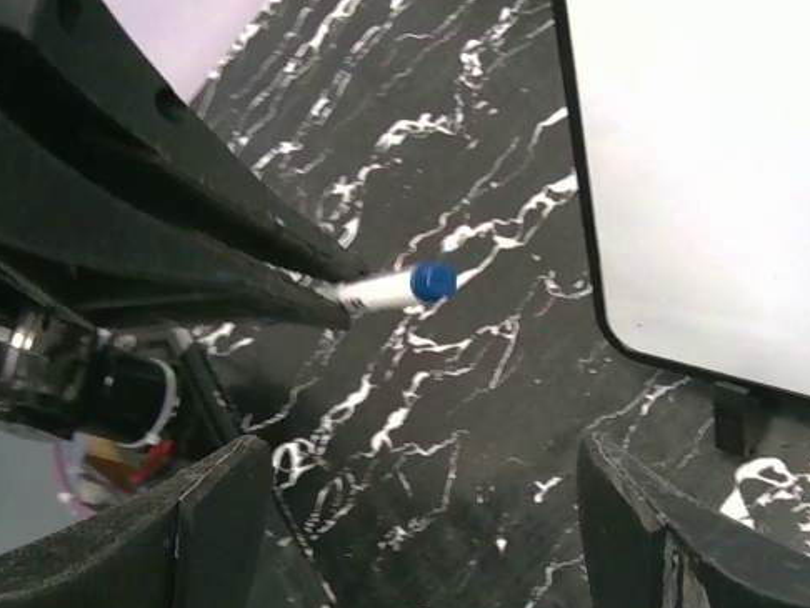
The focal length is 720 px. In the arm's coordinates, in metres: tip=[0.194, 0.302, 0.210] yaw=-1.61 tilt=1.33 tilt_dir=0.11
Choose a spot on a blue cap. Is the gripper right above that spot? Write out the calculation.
Blue cap: at (434, 275)
Where the gripper would land: (681, 568)
Offset right in the picture ≈ -0.003 m
Offset up in the picture ≈ 0.049 m
Picture right, in the arm's axes = (cos(yaw), sin(yaw)) = (cos(-1.61), sin(-1.61)) = (-0.039, -0.999)
Picture up, in the arm's axes = (-sin(yaw), cos(yaw)) = (0.999, -0.039)
Move = offset right * picture right + offset up * picture up = -0.003 * (-0.039, -0.999) + 0.049 * (0.999, -0.039) = (0.049, 0.001) m
New position = tip + move = (0.194, 0.302) + (0.049, 0.001) = (0.243, 0.303) m
Distance to move = sqrt(0.049^2 + 0.001^2) = 0.049 m
Lined up (within 0.02 m)? 0.049 >= 0.02, so no
